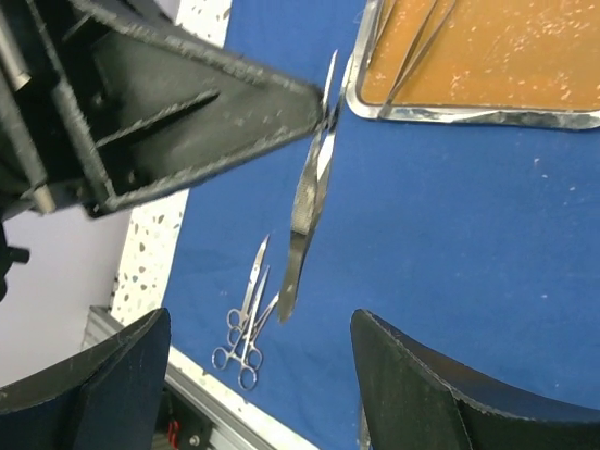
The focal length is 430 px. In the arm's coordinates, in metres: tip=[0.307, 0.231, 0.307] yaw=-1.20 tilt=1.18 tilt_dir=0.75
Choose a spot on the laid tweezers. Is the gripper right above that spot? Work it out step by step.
Laid tweezers: pixel (312, 189)
Where the gripper would land: (491, 328)
Gap right in the picture ≈ 0.014 m, ignoring height (the point only appears left of the landing spot because of the viewpoint)
Gap up in the picture ≈ 0.047 m
Picture right, in the arm's axes = (cos(yaw), sin(yaw)) = (cos(-1.20), sin(-1.20)) = (0.362, -0.932)
Picture up, in the arm's axes = (-sin(yaw), cos(yaw)) = (0.932, 0.362)
Move = gap right × picture right + gap up × picture up = 0.014 × (0.362, -0.932) + 0.047 × (0.932, 0.362) = (0.049, 0.004) m
Target = tip + move = (0.307, 0.231) + (0.049, 0.004) = (0.356, 0.235) m
Distance to move = √(0.049² + 0.004²) = 0.049 m
Lined up (within 0.02 m)? 0.049 ≥ 0.02, so no
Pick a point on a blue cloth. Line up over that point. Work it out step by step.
Blue cloth: pixel (459, 233)
Where the gripper would land: (491, 328)
Gap right in the picture ≈ -0.021 m
Gap up in the picture ≈ 0.084 m
Picture right, in the arm's axes = (cos(yaw), sin(yaw)) = (cos(-1.20), sin(-1.20)) = (0.362, -0.932)
Picture up, in the arm's axes = (-sin(yaw), cos(yaw)) = (0.932, 0.362)
Move = gap right × picture right + gap up × picture up = -0.021 × (0.362, -0.932) + 0.084 × (0.932, 0.362) = (0.071, 0.050) m
Target = tip + move = (0.307, 0.231) + (0.071, 0.050) = (0.378, 0.281) m
Distance to move = √(0.071² + 0.050²) = 0.087 m
Lined up to begin with (within 0.02 m)? 0.087 ≥ 0.02, so no
